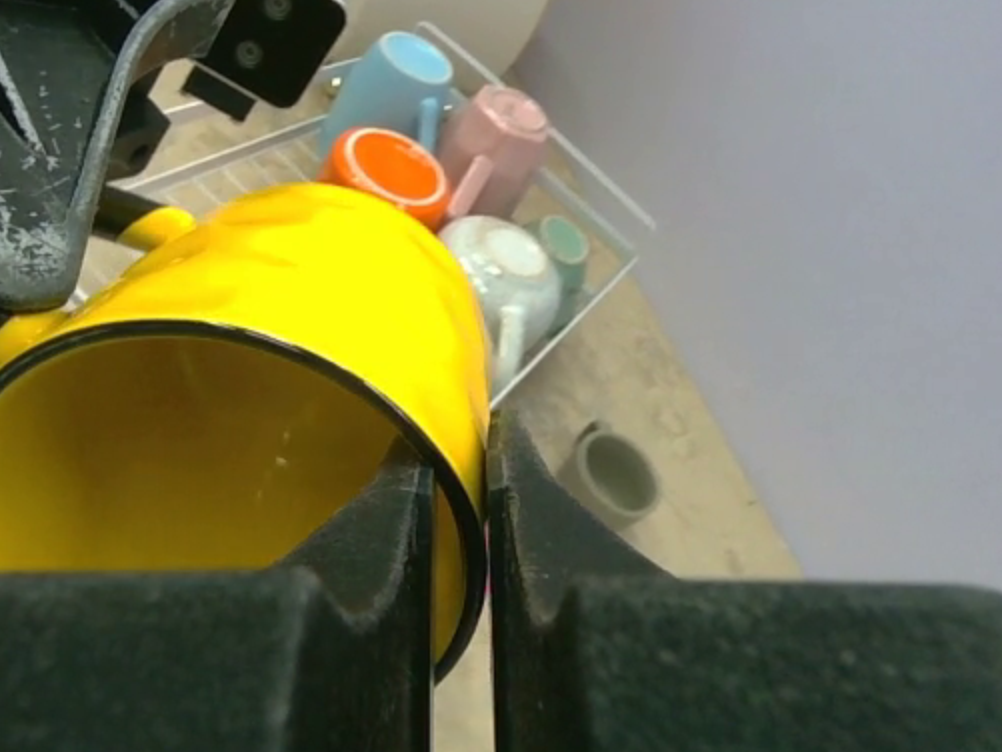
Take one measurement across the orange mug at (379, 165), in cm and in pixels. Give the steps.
Real size ≈ 8.1 cm
Edges: (334, 145), (451, 197)
Apparent size = sqrt((451 - 334)^2 + (197 - 145)^2) = 128 px
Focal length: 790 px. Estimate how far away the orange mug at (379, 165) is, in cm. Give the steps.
Depth = focal length * real size / apparent size = 790 * 8.1 / 128 = 50.0 cm
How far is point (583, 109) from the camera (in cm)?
87.8
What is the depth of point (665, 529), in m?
0.605
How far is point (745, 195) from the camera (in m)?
0.706
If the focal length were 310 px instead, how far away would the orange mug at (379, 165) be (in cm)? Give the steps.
Depth = focal length * real size / apparent size = 310 * 8.1 / 128 = 19.6 cm
